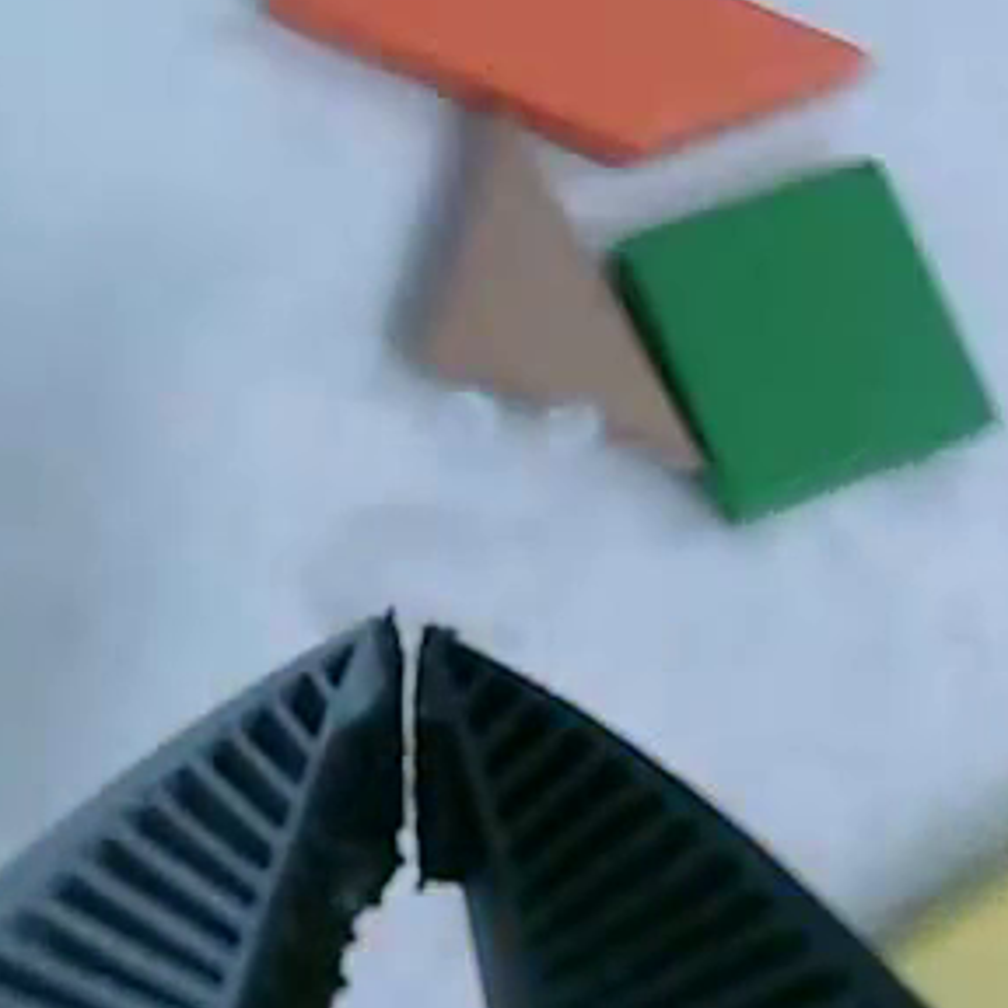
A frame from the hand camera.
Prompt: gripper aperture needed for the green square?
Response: 35 mm

